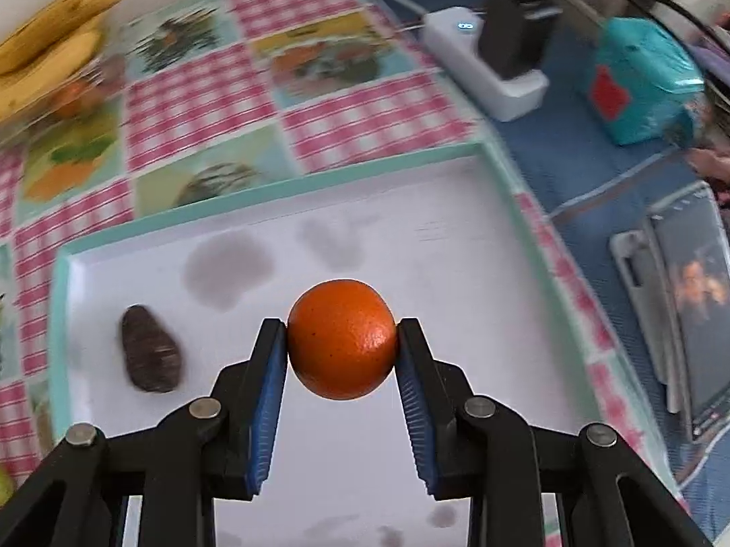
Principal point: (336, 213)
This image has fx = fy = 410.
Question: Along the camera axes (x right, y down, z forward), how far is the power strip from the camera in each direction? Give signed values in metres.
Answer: 0.098, -0.164, 0.312

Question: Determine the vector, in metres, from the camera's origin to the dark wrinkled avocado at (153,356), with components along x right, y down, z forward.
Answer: -0.096, 0.069, 0.195

